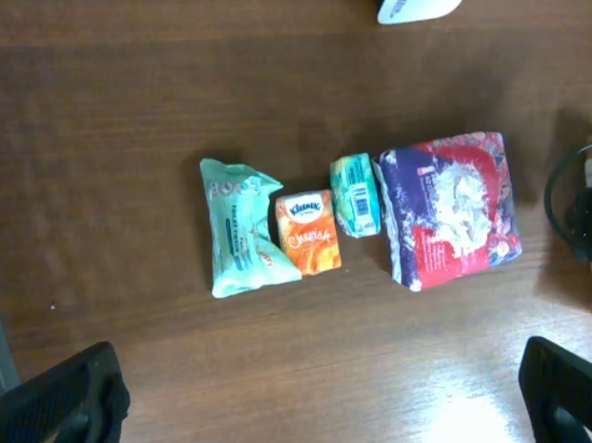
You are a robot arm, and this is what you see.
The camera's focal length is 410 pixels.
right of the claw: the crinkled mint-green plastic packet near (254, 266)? No.
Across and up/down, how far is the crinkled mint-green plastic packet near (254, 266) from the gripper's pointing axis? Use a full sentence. In the gripper frame, pointing the fingers straight at the crinkled mint-green plastic packet near (254, 266) calls for a shift of 6.1 centimetres to the left and 12.2 centimetres down.
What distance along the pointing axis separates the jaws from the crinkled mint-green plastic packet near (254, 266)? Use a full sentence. Moving straight along its axis, the tool tip reaches the level of the crinkled mint-green plastic packet near (254, 266) after 23.1 centimetres.
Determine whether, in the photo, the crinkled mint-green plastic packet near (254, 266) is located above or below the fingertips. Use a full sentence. The crinkled mint-green plastic packet near (254, 266) appears above the fingertips in the photo.
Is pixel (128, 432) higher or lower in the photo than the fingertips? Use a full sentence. In the photo, pixel (128, 432) appears lower than the fingertips.
